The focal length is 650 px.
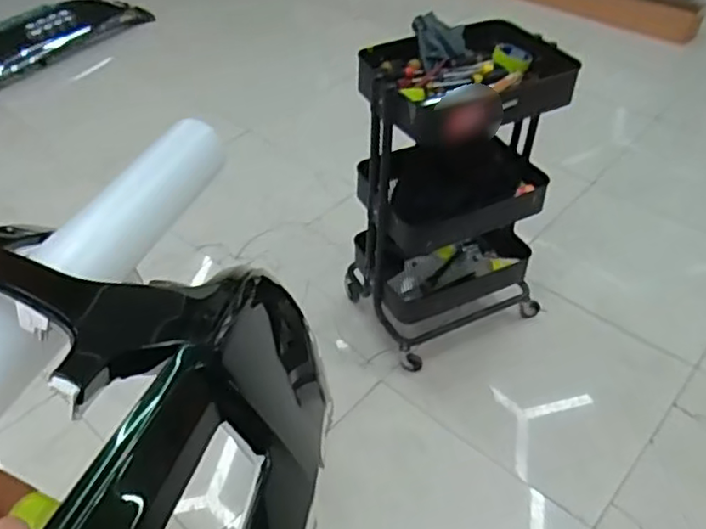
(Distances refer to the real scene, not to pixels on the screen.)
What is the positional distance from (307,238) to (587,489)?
1122 millimetres

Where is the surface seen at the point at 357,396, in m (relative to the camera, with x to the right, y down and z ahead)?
(0.011, 0.348, 1.720)

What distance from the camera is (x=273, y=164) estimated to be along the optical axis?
8.120 feet

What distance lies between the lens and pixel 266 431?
580mm

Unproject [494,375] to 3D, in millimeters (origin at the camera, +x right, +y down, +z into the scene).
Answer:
(387, 306, 1807)

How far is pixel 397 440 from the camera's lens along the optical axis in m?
1.615

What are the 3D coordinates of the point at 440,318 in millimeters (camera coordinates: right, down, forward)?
(238, 148, 1787)

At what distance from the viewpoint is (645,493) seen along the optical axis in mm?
1469

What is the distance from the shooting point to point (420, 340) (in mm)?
1757

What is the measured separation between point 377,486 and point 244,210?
43.68 inches

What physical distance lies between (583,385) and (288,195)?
4.167ft

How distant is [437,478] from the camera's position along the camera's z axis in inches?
60.75

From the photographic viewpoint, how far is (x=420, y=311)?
175.9cm

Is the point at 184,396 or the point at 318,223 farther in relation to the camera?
the point at 318,223

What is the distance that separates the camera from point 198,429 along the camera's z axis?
1.692 ft

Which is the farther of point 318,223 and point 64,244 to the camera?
point 318,223

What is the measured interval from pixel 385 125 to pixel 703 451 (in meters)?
1.092

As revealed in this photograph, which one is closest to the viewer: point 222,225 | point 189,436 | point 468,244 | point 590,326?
point 189,436

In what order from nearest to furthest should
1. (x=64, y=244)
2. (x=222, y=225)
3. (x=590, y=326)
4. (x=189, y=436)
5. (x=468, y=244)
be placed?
(x=189, y=436) → (x=64, y=244) → (x=590, y=326) → (x=468, y=244) → (x=222, y=225)

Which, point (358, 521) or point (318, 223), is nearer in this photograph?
point (358, 521)

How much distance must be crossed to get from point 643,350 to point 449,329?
0.501 metres

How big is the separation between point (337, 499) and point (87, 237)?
1.060m

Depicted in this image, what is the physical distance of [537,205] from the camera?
1.564 meters
